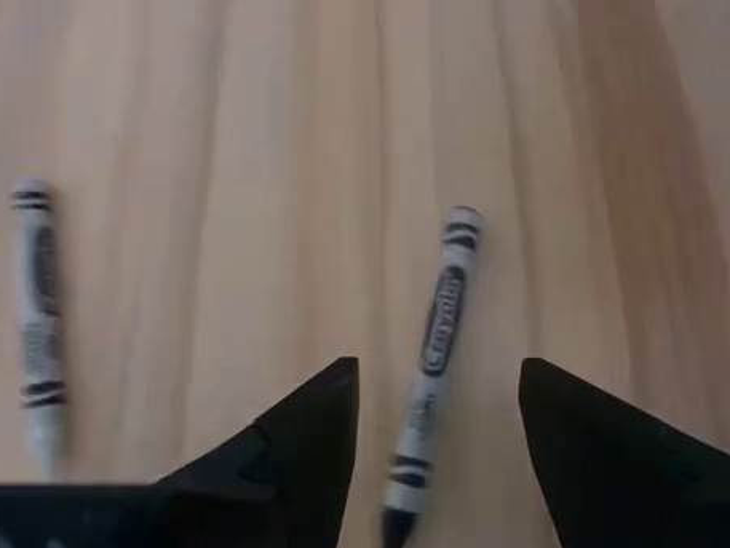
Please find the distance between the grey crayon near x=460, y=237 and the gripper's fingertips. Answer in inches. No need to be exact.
The grey crayon near x=460, y=237 is 2 inches away.
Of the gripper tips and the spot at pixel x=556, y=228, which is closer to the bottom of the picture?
The gripper tips are closer to the bottom edge than the spot at pixel x=556, y=228.
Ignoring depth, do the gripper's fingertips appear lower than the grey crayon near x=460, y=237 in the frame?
Yes.
